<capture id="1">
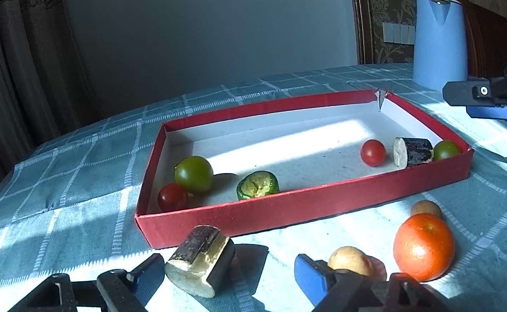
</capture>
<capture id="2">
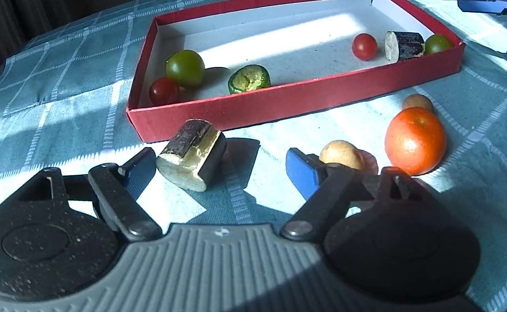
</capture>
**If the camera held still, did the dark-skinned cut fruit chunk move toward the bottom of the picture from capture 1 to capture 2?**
no

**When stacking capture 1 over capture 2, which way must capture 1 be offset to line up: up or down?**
up

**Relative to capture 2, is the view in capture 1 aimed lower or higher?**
higher

